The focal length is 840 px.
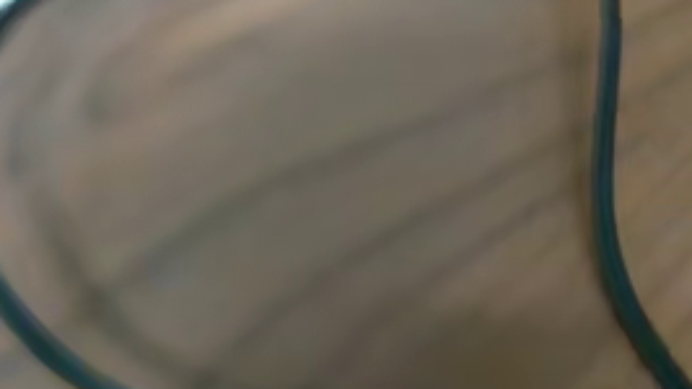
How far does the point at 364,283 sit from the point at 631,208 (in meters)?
0.06

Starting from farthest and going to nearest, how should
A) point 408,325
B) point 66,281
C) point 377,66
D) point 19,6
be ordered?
point 19,6 > point 377,66 > point 66,281 > point 408,325

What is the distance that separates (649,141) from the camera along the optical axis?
187 millimetres

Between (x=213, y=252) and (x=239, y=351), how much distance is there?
2.6cm

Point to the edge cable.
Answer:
[602, 213]

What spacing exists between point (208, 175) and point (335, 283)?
4.5cm

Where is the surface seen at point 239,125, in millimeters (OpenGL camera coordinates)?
(-25, 16, -212)

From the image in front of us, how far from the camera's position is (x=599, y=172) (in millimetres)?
182

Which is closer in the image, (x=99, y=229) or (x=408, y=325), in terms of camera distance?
(x=408, y=325)

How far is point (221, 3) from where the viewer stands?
243 mm

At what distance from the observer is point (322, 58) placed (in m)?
0.22

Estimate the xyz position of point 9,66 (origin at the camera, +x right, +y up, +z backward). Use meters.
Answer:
(-0.088, 0.034, -0.241)

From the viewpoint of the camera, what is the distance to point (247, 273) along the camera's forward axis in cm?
18.5

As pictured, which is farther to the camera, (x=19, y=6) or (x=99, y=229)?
(x=19, y=6)

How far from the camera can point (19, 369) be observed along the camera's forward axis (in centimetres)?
18.0

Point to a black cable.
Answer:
[602,159]

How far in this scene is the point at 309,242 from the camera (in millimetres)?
186

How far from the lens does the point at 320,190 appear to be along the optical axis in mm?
195

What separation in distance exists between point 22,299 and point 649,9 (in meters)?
0.17
